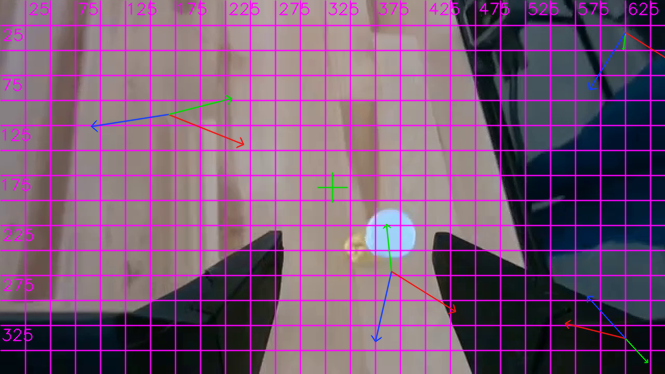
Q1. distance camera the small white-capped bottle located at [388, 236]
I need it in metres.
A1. about 0.177 meters

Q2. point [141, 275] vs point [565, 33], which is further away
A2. point [565, 33]

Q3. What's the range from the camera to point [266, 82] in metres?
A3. about 0.261 meters

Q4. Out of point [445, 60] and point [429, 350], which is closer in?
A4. point [429, 350]

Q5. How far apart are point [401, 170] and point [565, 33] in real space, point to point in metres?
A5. about 1.952 meters

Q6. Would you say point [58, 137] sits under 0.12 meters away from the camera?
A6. no

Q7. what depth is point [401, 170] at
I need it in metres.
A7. about 0.266 meters

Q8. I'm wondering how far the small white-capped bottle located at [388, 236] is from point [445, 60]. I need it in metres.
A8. about 0.212 meters

